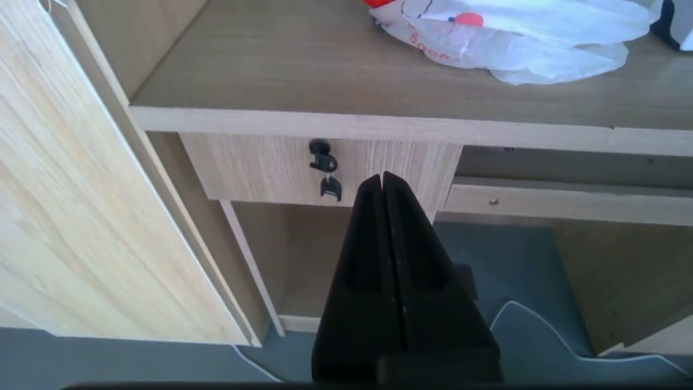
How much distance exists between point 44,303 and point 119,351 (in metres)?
0.44

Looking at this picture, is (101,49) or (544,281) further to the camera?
(544,281)

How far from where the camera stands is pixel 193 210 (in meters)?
0.47

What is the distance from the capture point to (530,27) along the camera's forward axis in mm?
308

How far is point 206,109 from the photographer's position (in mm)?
339

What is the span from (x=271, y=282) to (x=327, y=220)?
0.33 metres

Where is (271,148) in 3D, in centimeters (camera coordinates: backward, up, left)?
(-38.5, 5.9, 7.9)

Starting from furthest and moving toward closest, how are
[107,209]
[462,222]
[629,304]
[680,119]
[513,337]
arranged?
1. [462,222]
2. [513,337]
3. [629,304]
4. [107,209]
5. [680,119]

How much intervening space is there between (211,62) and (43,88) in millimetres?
152

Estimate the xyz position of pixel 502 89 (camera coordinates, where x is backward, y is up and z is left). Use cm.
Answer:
(-35.9, 11.6, -16.3)

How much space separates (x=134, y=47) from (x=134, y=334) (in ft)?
2.22

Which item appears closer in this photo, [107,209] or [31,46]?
[31,46]

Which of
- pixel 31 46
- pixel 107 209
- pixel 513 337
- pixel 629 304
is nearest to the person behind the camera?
pixel 31 46

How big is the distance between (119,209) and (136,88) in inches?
6.89

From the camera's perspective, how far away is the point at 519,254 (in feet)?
3.65

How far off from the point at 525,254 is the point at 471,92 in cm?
92.1

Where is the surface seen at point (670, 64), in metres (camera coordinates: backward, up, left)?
(-0.390, 0.156, -0.366)

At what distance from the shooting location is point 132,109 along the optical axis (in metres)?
0.34

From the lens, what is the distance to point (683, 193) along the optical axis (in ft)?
1.37

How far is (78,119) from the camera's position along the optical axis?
340mm

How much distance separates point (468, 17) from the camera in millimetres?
316

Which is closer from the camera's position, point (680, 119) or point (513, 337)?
point (680, 119)

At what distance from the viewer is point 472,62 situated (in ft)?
1.14
